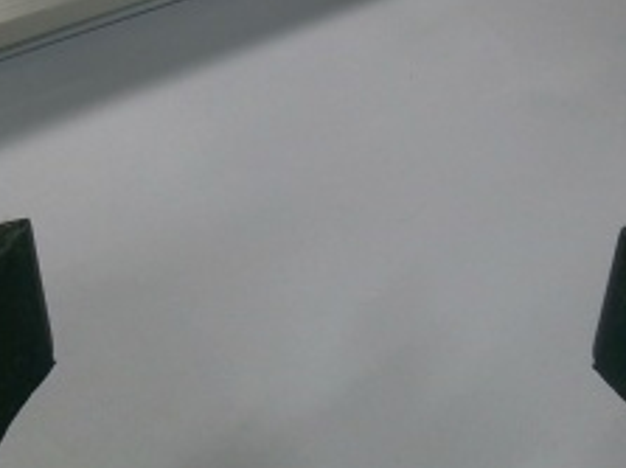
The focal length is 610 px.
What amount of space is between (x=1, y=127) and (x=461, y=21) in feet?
0.671

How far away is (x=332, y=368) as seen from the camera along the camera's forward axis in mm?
161

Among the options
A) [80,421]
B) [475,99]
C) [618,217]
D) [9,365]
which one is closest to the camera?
[9,365]

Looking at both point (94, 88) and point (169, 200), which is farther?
point (94, 88)

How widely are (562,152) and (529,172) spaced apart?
0.067 feet

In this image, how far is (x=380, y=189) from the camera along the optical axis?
0.686 feet

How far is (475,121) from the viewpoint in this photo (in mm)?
241

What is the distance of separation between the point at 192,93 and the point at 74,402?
127mm

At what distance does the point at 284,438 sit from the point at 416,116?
0.461 feet

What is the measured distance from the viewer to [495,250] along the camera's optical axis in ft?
0.646

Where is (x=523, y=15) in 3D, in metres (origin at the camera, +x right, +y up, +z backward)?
(0.100, 0.104, -0.302)

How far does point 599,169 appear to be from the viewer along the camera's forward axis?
23.1 centimetres

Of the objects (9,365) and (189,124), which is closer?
(9,365)

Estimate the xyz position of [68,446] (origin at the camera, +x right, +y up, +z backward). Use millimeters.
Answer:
(-57, -50, -137)

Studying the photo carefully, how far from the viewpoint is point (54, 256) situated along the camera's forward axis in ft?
0.565

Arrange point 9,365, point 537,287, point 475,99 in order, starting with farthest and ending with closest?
point 475,99, point 537,287, point 9,365

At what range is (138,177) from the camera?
0.197m

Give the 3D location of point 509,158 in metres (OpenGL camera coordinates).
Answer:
(0.072, 0.027, -0.229)

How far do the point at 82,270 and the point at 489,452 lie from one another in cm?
11.9

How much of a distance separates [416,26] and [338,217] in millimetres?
128

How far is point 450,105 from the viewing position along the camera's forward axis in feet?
0.807

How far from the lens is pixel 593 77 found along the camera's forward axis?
0.897 feet

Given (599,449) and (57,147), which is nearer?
(599,449)
